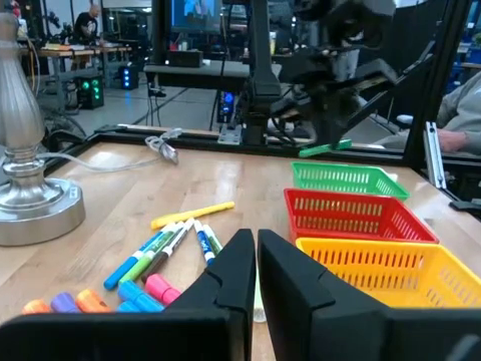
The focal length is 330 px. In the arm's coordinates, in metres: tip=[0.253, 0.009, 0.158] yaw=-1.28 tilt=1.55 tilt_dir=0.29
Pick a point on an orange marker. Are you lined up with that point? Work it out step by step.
Orange marker: pixel (89, 301)
Going straight down, the gripper lands: below the image
Offset right in the image ~ -0.121 m
Offset up in the image ~ 0.136 m
Image right, in the arm's axes = (cos(yaw), sin(yaw)) = (cos(-1.28), sin(-1.28)) = (0.287, -0.958)
Image up, in the arm's axes = (-sin(yaw), cos(yaw)) = (0.958, 0.287)
Move = offset right * image right + offset up * image up = -0.121 * (0.287, -0.958) + 0.136 * (0.958, 0.287) = (0.096, 0.155) m
Goal = tip + move = (0.253, 0.009) + (0.096, 0.155) = (0.349, 0.164) m
Length of the move = sqrt(0.096**2 + 0.155**2) = 0.182 m
Lined up (within 0.02 m)? 0.182 >= 0.02, so no
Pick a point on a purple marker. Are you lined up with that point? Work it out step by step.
Purple marker: pixel (62, 304)
Going straight down, the gripper lands: below the image
Offset right in the image ~ -0.143 m
Offset up in the image ~ 0.132 m
Image right, in the arm's axes = (cos(yaw), sin(yaw)) = (cos(-1.28), sin(-1.28)) = (0.287, -0.958)
Image up, in the arm's axes = (-sin(yaw), cos(yaw)) = (0.958, 0.287)
Move = offset right * image right + offset up * image up = -0.143 * (0.287, -0.958) + 0.132 * (0.958, 0.287) = (0.085, 0.175) m
Goal = tip + move = (0.253, 0.009) + (0.085, 0.175) = (0.338, 0.184) m
Length of the move = sqrt(0.085**2 + 0.175**2) = 0.195 m
Lined up (within 0.02 m)? 0.195 >= 0.02, so no
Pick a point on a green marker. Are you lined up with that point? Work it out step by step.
Green marker: pixel (318, 149)
Going straight down, the gripper lands: below the image
Offset right in the image ~ 0.134 m
Offset up in the image ~ 0.372 m
Image right, in the arm's axes = (cos(yaw), sin(yaw)) = (cos(-1.28), sin(-1.28)) = (0.287, -0.958)
Image up, in the arm's axes = (-sin(yaw), cos(yaw)) = (0.958, 0.287)
Move = offset right * image right + offset up * image up = 0.134 * (0.287, -0.958) + 0.372 * (0.958, 0.287) = (0.395, -0.022) m
Goal = tip + move = (0.253, 0.009) + (0.395, -0.022) = (0.648, -0.013) m
Length of the move = sqrt(0.395**2 + (-0.022)**2) = 0.396 m
Lined up (within 0.02 m)? 0.396 >= 0.02, so no
